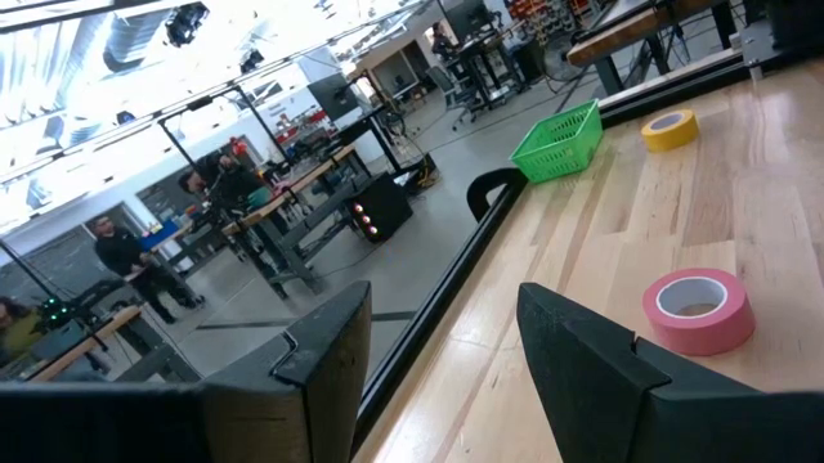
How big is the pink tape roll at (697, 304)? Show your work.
Actual size ≈ 6.2 cm
Edge pixels: (683, 270), (715, 354)
Apparent size = √((715 - 683)² + (354 - 270)²) = 90 px
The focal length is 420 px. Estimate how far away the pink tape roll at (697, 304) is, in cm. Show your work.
Depth = focal length × actual size / apparent size = 420 × 6.2 / 90 = 28.9 cm
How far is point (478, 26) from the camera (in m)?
4.145
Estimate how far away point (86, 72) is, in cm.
376.0
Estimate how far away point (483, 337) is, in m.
0.401
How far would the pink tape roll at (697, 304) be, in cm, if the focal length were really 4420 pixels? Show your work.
Depth = focal length × actual size / apparent size = 4420 × 6.2 / 90 = 304.5 cm
